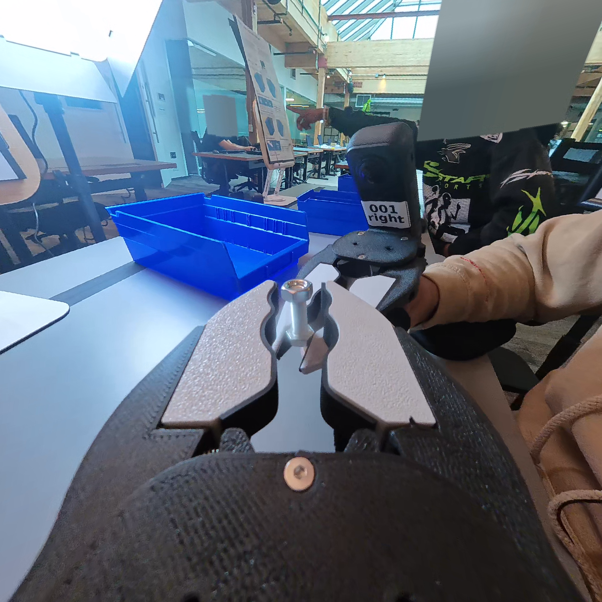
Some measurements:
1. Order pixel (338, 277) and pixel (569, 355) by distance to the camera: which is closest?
Pixel (338, 277).
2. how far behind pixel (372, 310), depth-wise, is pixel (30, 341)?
~19.7 cm.
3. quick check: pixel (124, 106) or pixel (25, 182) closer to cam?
Pixel (25, 182).
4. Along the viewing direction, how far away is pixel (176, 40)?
~448.4 cm.
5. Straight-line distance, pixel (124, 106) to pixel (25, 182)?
~536.5 cm.
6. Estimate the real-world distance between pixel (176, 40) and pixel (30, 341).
~654.6 cm.
